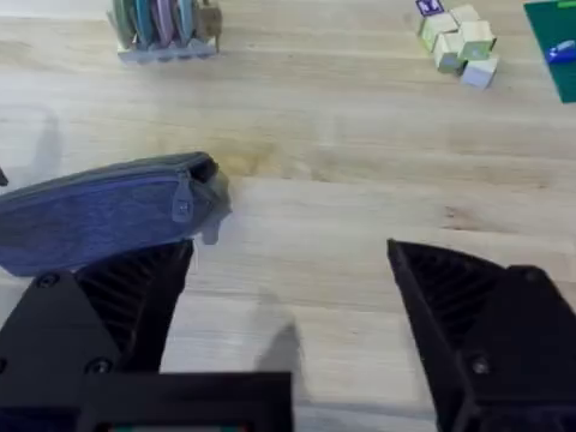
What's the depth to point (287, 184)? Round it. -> It's 48 centimetres away.
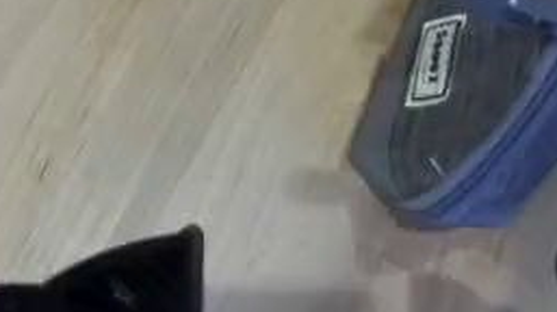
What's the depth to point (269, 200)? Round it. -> It's 34 centimetres away.
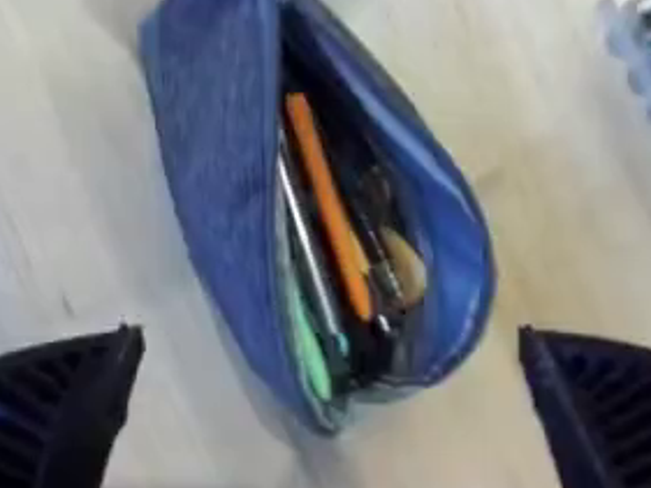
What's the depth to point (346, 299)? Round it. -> It's 41 centimetres away.
